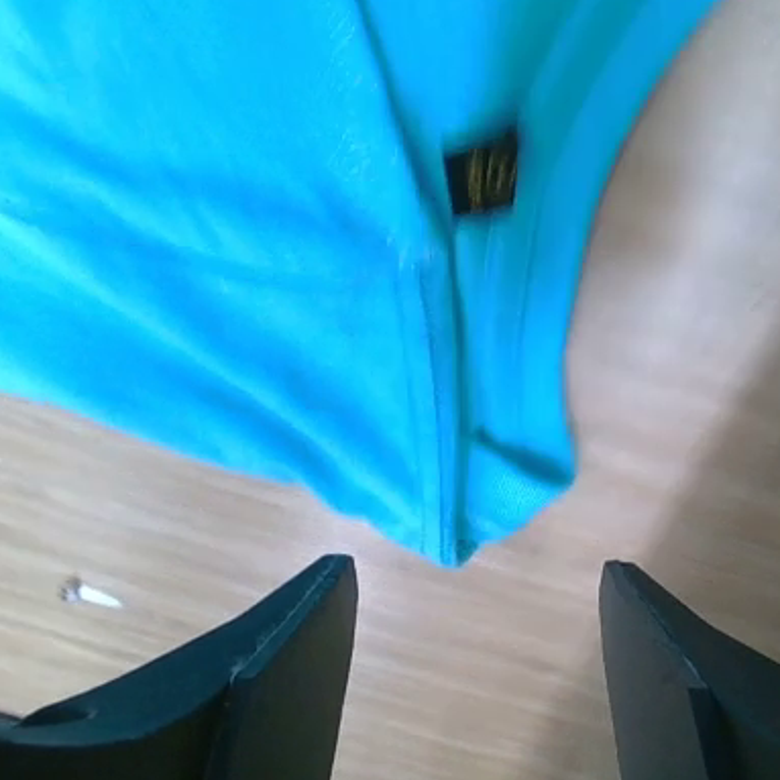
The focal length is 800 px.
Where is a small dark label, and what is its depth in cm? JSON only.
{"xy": [481, 174], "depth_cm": 16.5}
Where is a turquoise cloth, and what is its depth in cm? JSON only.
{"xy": [151, 210], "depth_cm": 18.4}
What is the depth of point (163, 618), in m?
0.28
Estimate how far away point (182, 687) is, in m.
0.08
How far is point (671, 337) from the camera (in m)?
0.19
